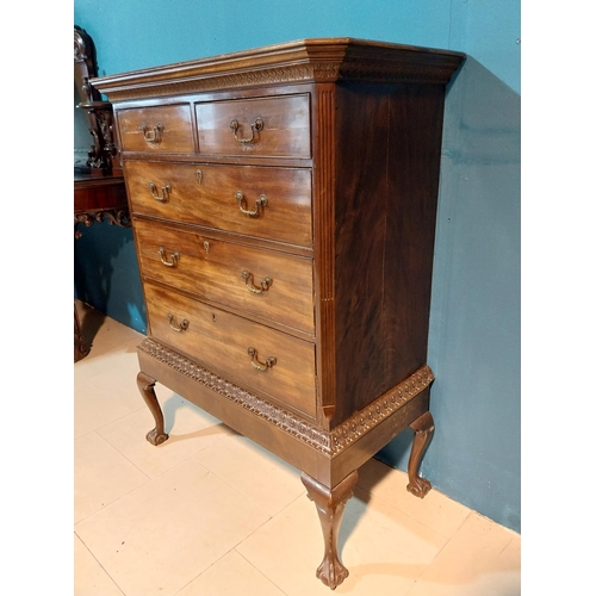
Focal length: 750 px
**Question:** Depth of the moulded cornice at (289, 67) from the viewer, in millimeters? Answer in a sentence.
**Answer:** The moulded cornice at (289, 67) has a depth from the camera of 1830 mm.

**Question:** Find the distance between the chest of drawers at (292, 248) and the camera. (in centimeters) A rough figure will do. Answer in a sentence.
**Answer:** The depth of the chest of drawers at (292, 248) is 202 cm.

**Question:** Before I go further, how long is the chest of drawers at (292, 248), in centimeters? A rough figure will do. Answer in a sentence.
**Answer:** From one end to the other, the chest of drawers at (292, 248) is roughly 156 cm.

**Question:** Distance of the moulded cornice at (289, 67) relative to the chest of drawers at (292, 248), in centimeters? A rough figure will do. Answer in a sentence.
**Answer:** The segment joining the chest of drawers at (292, 248) and the moulded cornice at (289, 67) has a length of 47 cm.

